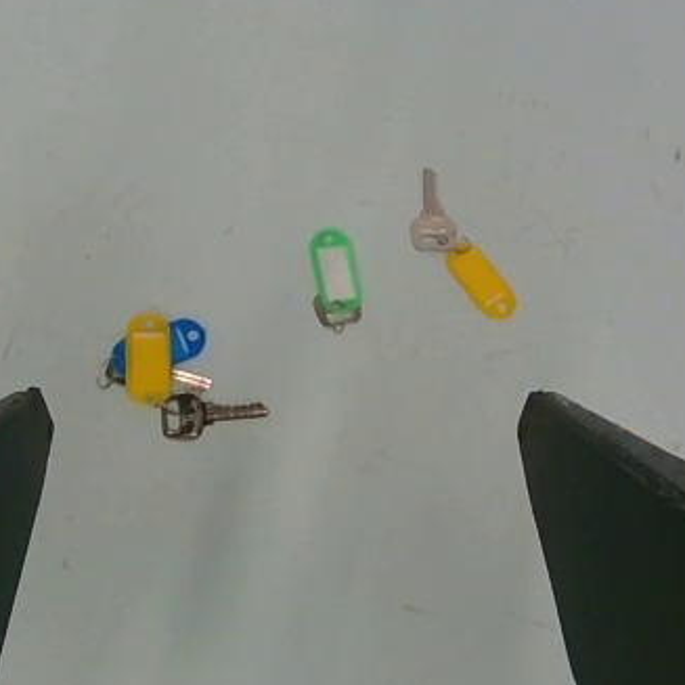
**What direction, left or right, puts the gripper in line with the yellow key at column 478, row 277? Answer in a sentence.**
The side of the gripper that the yellow key at column 478, row 277 is on is the right.

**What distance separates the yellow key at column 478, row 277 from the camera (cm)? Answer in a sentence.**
The yellow key at column 478, row 277 has a depth from the camera of 44.7 centimetres.

